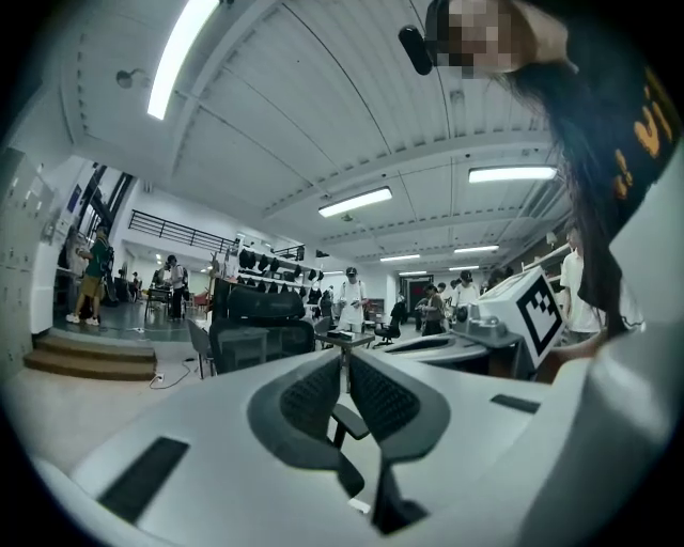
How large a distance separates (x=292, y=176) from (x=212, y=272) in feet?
5.89

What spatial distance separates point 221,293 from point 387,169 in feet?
7.21

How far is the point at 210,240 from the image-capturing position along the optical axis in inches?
211.32

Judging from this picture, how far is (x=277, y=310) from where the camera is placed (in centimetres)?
73.1

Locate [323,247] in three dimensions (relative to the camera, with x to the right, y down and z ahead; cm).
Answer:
(-56.6, -66.2, 430.8)

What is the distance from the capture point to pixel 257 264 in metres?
2.43

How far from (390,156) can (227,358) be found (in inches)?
91.67

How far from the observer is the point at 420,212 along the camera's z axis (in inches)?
110.74

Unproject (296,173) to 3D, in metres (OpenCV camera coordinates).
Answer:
(-0.674, -1.394, 2.030)

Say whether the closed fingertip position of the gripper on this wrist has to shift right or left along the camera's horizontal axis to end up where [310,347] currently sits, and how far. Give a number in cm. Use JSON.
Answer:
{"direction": "left", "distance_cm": 19.1}

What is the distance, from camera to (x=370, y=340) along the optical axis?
1957 mm

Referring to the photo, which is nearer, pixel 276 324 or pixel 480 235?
pixel 276 324

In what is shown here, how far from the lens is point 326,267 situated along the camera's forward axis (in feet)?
16.28

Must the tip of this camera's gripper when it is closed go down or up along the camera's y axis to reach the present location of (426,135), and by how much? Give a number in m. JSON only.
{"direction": "up", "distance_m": 1.519}

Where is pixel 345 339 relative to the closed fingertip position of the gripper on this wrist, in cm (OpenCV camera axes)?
(1.2, 80.1, 182.9)

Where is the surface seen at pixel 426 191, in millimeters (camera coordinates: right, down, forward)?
(1299, -1258, 2217)

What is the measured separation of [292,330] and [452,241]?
179.21 inches

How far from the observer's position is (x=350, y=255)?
16.098ft

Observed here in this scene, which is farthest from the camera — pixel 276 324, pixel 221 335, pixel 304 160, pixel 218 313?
pixel 304 160

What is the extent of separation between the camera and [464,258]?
3995mm

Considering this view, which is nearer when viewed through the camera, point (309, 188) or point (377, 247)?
point (309, 188)

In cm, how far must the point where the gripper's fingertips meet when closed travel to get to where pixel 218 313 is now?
152.3

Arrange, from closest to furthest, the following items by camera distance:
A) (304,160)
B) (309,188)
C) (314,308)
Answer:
(304,160), (309,188), (314,308)

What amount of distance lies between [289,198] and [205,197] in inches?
57.58

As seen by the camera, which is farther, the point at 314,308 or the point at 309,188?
the point at 314,308

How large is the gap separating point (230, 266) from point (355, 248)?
127.50 inches

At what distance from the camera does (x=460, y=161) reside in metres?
1.52
